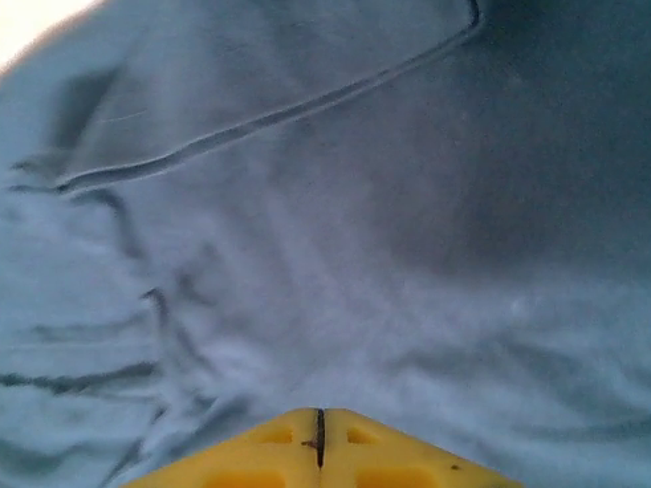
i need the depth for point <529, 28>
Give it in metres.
Looks like 0.094 m.
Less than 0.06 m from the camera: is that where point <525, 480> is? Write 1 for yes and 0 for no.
0
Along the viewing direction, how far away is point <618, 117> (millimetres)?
I'd say 92 mm.
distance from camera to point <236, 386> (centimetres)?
It's 18.2 cm away.
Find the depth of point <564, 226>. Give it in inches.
I'd say 4.1 in.
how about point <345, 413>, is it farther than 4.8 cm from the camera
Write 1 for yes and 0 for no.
1
